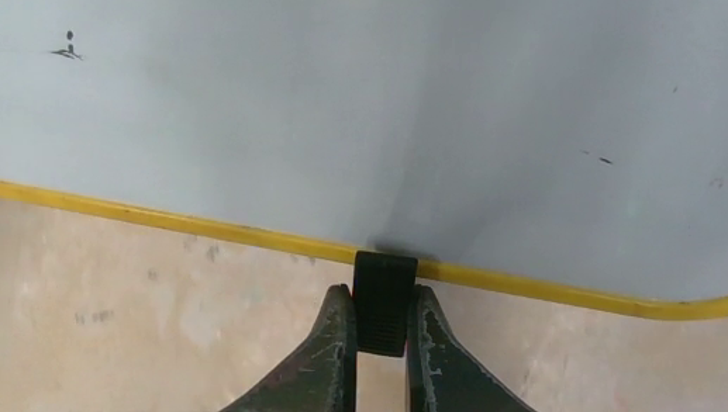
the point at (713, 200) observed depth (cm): 10.7
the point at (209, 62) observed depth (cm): 11.1
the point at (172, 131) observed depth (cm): 12.5
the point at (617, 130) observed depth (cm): 10.2
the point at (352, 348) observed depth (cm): 10.2
